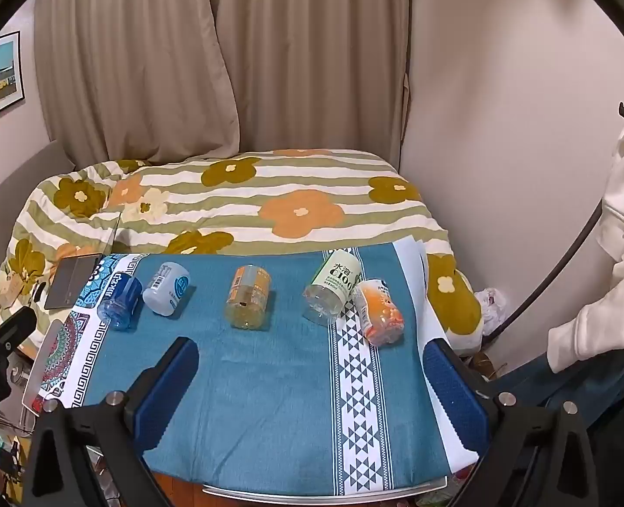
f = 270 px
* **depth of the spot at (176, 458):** 22.8cm.
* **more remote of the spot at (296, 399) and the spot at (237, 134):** The spot at (237, 134).
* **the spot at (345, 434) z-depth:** 27.0cm.
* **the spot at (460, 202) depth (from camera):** 91.5cm.
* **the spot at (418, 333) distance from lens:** 34.6cm.
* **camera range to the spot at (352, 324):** 39.3cm.
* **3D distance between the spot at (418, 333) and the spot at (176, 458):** 36.9cm.
